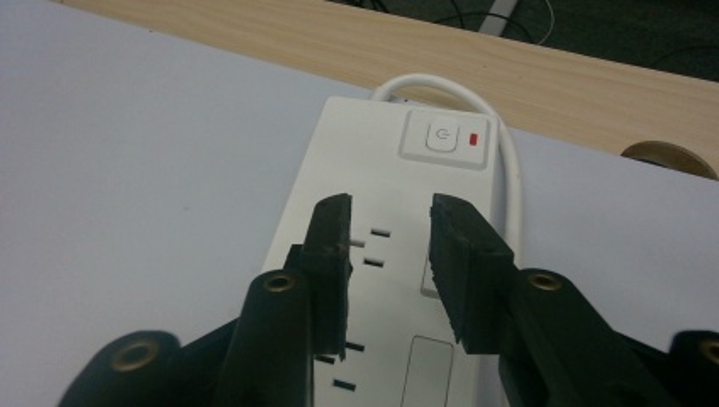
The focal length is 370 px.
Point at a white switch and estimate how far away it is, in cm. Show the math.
Pixel: (445, 126)
Endpoints: (428, 134), (457, 134)
Span in pixels = 457 - 428 = 29 px
Physical span: about 1.3 cm
Depth = focal length * physical span / span in pixels = 370 * 1.3 / 29 = 16.6 cm
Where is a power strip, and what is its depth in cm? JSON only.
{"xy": [392, 153], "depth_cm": 16.6}
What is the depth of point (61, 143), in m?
0.22
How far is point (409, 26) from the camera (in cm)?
27.7
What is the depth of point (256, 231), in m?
0.18
